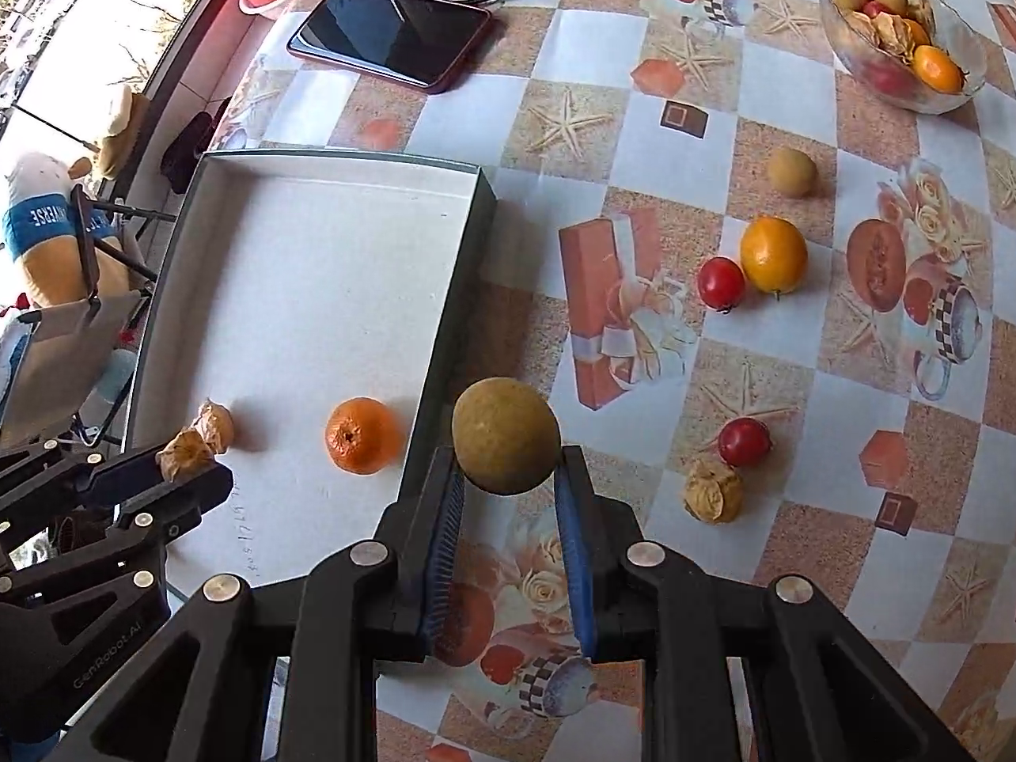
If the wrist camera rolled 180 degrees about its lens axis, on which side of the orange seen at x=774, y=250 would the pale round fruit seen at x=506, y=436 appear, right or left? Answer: right
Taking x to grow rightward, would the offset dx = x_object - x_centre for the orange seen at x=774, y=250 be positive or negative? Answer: positive
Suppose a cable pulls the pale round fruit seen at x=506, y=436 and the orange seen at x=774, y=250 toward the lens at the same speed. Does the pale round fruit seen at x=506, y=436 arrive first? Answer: yes
